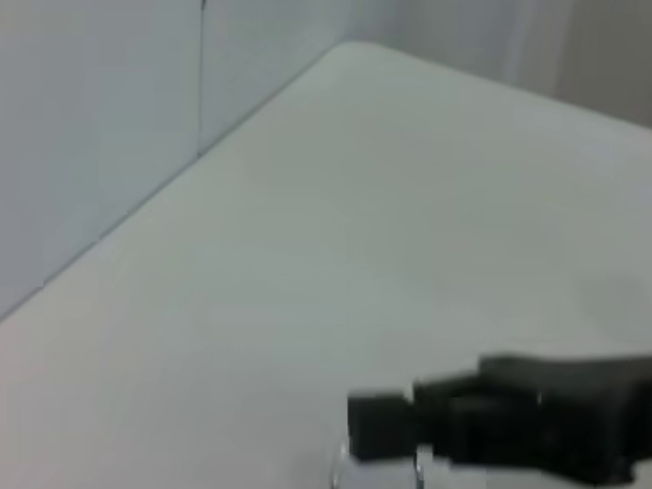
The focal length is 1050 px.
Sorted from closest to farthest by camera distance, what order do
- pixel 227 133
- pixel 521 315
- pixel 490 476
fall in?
pixel 490 476 → pixel 521 315 → pixel 227 133

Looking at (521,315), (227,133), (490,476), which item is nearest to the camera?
(490,476)

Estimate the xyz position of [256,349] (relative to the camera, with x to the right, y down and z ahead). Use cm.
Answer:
(-3.4, 5.2, 52.1)

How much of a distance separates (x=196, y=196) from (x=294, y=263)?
0.264ft

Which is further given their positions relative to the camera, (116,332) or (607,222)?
(607,222)

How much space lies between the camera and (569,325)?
0.563 m

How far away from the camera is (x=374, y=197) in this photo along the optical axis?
63.6cm

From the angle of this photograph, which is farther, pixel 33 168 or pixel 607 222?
pixel 607 222

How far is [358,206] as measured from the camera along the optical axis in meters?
0.628

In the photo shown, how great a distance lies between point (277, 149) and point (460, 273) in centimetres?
15.2

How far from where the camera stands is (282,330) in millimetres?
535

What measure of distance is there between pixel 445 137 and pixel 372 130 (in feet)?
0.160

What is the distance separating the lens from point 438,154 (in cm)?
68.3

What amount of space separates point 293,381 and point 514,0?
30.72 inches

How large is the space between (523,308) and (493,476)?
0.393 ft

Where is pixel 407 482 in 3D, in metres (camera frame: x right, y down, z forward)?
(0.035, 0.104, 0.466)

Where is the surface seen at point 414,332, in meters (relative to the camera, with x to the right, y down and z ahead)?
(0.045, 0.045, 0.545)

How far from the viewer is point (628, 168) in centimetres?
69.5

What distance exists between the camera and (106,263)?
0.560 m

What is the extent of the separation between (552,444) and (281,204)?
0.968 feet

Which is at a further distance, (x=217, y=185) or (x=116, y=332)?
(x=217, y=185)

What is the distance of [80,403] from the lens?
0.482 m

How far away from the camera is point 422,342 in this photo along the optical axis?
539 mm
